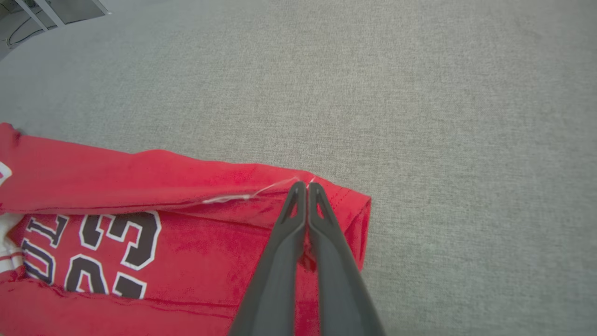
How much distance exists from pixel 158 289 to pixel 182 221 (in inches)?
1.84

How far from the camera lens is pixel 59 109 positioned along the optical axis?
264 millimetres

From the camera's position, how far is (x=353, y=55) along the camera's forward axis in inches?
8.02

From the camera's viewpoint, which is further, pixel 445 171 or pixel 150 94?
pixel 150 94

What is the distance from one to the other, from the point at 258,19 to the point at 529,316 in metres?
0.330

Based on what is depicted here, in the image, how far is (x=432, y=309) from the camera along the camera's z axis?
12.2 cm

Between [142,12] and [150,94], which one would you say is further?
[142,12]

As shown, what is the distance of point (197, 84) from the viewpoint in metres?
0.226

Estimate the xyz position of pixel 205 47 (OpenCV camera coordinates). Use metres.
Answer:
(-0.101, -0.131, 0.251)

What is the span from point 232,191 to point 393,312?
11.9 centimetres

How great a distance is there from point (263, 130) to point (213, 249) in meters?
0.095

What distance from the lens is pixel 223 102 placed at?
208mm

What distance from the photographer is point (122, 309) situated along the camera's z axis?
15.0 centimetres

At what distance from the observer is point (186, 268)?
15.3 cm

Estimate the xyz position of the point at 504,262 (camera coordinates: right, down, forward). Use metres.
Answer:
(0.116, 0.053, 0.123)

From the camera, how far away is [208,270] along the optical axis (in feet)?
0.491

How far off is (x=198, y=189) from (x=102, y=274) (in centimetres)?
10.3

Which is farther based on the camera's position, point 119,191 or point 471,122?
point 119,191

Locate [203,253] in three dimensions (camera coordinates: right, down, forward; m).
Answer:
(-0.063, 0.059, 0.155)

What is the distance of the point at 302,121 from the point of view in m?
0.183

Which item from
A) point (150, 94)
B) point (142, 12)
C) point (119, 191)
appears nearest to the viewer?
point (119, 191)

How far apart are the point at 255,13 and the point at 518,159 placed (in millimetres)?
287

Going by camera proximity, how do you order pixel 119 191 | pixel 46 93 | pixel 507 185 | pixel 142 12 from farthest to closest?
1. pixel 142 12
2. pixel 46 93
3. pixel 119 191
4. pixel 507 185
